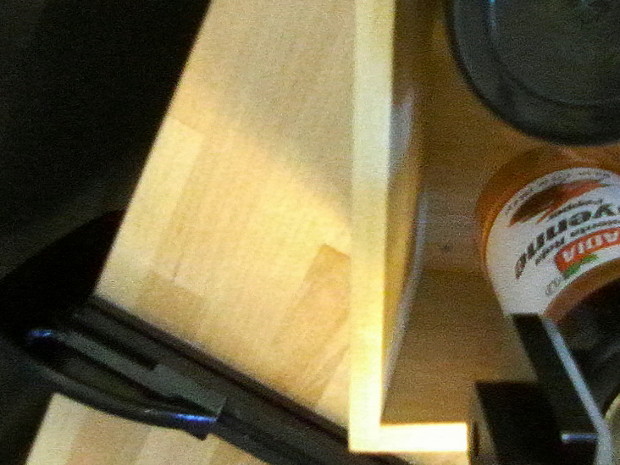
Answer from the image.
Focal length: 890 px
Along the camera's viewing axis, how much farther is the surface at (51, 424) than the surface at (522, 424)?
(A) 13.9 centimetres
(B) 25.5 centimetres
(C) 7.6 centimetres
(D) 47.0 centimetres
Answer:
B
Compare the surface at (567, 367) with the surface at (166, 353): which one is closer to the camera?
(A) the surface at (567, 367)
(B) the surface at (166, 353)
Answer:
A
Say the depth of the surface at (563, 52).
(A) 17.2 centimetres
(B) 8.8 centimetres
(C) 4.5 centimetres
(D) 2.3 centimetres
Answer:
A
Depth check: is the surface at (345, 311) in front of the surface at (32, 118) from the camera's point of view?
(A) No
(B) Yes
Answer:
B
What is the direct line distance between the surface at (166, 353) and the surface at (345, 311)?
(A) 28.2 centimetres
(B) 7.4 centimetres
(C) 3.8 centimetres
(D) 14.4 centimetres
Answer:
B
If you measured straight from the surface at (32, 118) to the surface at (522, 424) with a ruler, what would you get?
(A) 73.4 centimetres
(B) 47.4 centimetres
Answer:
B
